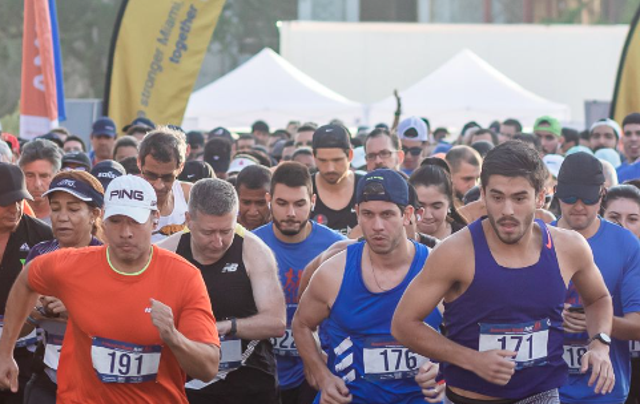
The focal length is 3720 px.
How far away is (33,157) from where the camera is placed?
71.8 feet

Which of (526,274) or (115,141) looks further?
(115,141)

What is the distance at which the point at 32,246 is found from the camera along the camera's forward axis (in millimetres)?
18453

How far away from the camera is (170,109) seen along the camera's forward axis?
3641 centimetres

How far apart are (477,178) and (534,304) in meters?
10.8

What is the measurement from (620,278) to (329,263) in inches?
83.7

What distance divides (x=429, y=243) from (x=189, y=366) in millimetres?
4932

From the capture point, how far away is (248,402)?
1739 cm

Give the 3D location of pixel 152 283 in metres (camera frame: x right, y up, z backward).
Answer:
(-0.65, -0.32, -14.37)

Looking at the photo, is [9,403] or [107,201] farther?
[9,403]

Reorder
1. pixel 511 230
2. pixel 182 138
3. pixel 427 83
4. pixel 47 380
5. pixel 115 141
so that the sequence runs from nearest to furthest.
pixel 511 230, pixel 47 380, pixel 182 138, pixel 115 141, pixel 427 83

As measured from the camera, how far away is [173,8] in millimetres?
36242

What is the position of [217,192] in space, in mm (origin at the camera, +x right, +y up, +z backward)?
(-463, 45, -16780)

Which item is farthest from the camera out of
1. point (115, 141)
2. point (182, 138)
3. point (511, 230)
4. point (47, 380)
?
point (115, 141)

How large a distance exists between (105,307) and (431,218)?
255 inches

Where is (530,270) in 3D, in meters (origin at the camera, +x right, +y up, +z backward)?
(0.80, -0.26, -14.16)

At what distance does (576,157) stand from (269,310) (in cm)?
189

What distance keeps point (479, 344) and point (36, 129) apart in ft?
70.1

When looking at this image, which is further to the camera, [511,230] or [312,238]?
[312,238]

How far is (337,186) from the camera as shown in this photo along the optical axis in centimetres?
2219

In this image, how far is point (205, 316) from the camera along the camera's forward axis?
1431 centimetres

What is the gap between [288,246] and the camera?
60.8 feet

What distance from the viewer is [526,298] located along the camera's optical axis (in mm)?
14121
